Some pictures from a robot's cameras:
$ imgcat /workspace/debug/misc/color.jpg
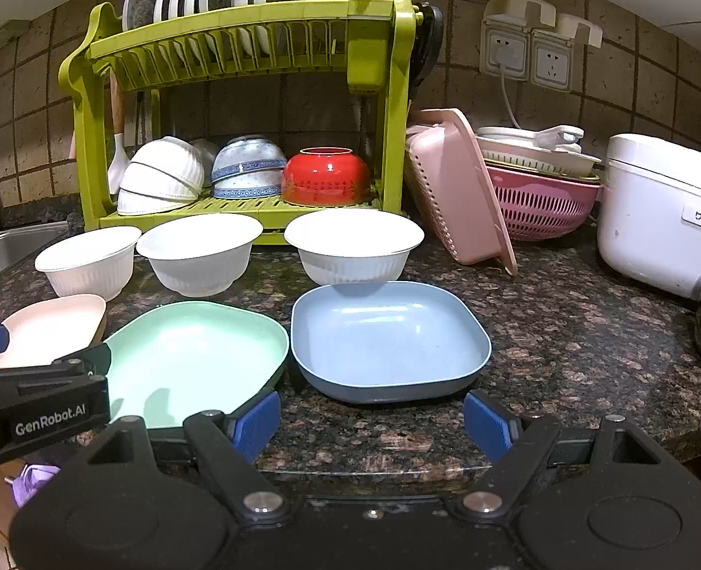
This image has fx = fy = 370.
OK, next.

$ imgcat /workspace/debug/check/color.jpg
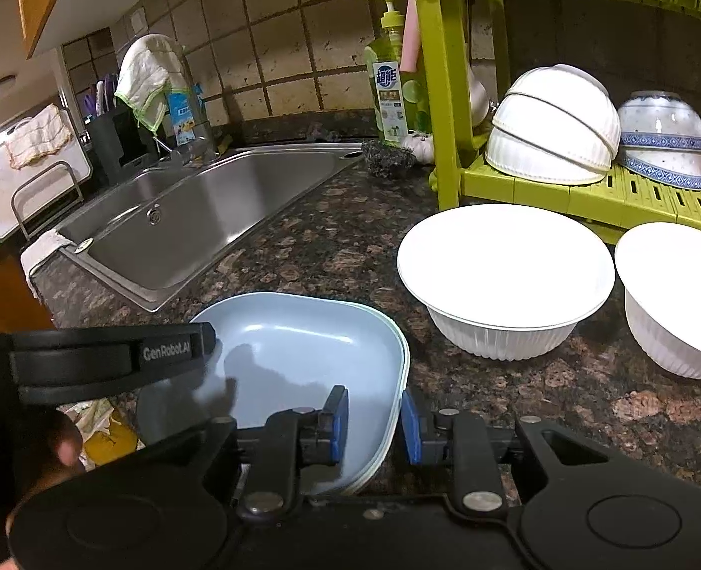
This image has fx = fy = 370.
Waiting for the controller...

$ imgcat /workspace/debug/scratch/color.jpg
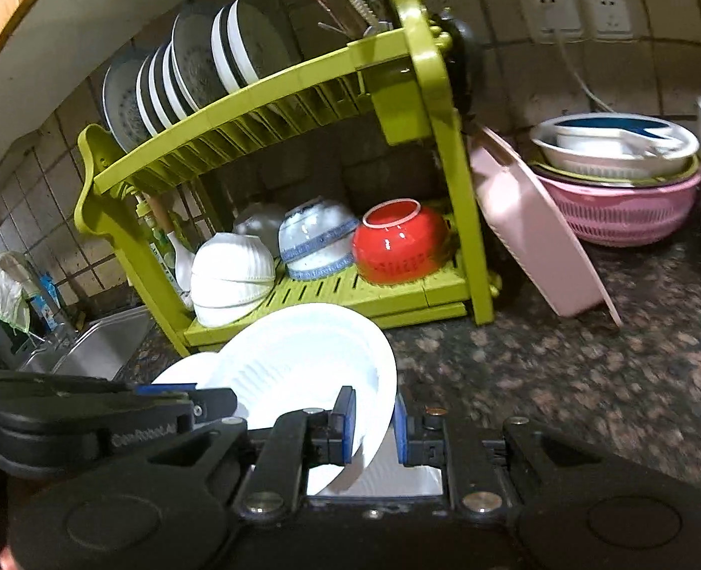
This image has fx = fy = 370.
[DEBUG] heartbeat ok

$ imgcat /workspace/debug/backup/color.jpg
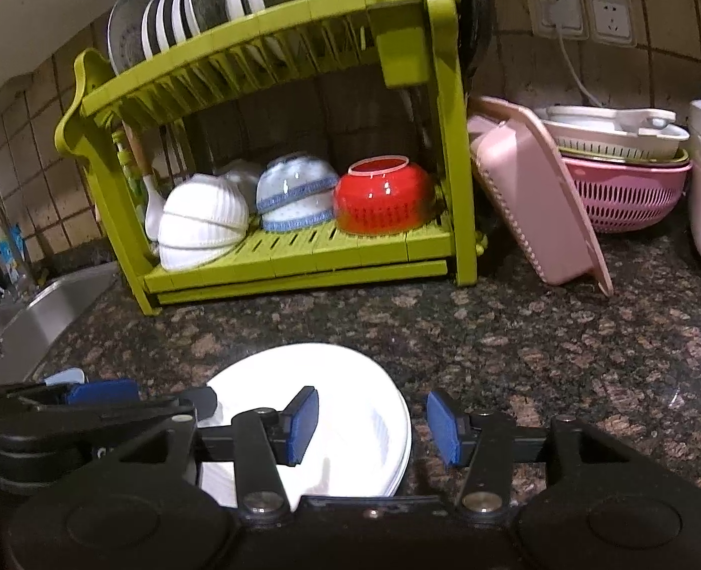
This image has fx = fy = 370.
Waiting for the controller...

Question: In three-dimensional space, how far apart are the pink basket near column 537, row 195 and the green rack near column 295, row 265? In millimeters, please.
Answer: 247 millimetres

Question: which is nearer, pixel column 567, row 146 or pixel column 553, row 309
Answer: pixel column 553, row 309

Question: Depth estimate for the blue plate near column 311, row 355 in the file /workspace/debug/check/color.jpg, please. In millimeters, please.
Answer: 189 millimetres

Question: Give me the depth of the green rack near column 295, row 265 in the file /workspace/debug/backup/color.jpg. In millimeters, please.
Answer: 391 millimetres

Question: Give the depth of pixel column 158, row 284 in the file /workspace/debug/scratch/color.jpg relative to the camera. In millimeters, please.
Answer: 457 millimetres

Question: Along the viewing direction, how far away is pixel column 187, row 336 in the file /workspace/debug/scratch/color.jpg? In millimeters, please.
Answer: 480 millimetres

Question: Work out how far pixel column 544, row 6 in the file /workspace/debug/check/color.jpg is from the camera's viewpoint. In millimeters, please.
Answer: 354 millimetres

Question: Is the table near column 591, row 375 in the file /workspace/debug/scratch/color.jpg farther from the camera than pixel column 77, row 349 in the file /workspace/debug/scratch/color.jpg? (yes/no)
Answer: no

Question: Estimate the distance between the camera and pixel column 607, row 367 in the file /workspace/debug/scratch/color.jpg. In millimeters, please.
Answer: 275 millimetres

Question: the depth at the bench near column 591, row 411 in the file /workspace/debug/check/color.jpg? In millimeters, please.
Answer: 164 millimetres

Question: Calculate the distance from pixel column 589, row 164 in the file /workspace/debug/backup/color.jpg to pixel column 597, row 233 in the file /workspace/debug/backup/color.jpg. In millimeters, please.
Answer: 131 millimetres

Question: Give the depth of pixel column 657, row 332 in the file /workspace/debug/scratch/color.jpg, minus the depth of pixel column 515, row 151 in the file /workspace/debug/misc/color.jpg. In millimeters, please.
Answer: -160 millimetres

